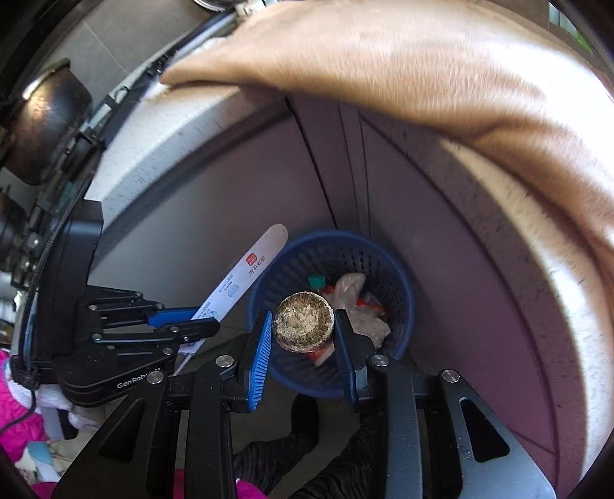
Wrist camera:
Query: Please report the distance between the lens and point (179,293). Round it.
Result: 41 cm
Query: Point (187,121) or point (408,240), farther from camera?
Result: point (408,240)
Query: Given point (311,55) and point (208,279), return the one farther from the camera.
Result: point (208,279)
Query: please estimate depth for point (293,113)
Round it.
Result: 22 cm
Query: What is the depth value of point (159,349)? Round it.
Result: 12 cm
